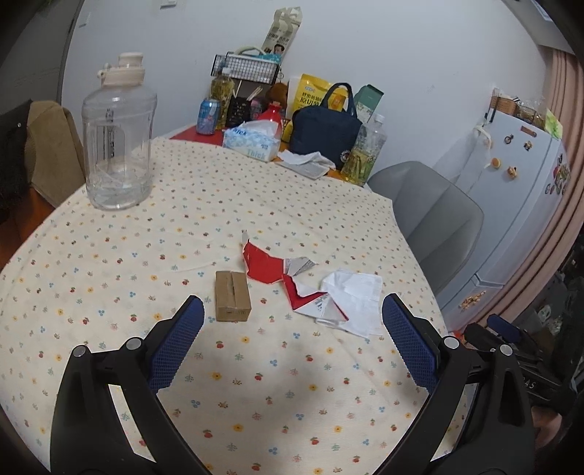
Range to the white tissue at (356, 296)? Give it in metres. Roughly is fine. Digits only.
0.28
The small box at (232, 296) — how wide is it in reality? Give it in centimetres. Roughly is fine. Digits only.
3
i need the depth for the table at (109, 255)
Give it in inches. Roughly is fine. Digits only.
8
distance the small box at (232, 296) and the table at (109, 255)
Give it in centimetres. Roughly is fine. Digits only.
17
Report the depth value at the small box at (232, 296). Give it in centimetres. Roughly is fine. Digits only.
20
